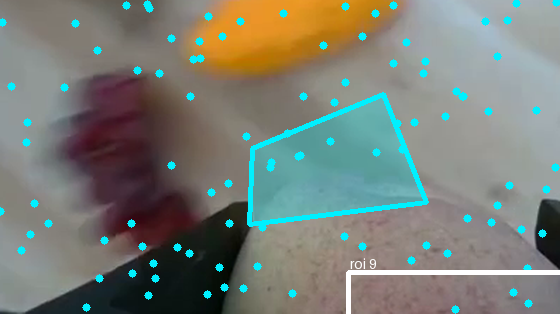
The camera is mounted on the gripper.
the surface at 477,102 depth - 237 millimeters
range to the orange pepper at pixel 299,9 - 214 millimeters
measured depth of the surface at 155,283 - 70 millimeters
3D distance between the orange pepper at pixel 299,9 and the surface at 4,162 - 262 millimeters
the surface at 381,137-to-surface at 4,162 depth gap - 99 millimeters
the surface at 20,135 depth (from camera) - 348 millimeters
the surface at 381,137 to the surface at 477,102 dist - 57 millimeters
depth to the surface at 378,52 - 250 millimeters
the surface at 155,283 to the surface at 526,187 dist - 228 millimeters
